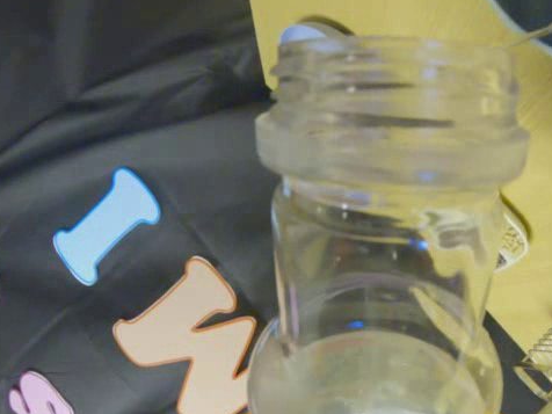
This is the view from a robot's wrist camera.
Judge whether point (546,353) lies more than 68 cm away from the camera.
No
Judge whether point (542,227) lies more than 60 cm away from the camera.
No
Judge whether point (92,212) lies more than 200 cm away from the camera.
No
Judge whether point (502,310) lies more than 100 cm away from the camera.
No
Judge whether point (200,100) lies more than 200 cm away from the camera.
No
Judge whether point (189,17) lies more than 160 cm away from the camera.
No
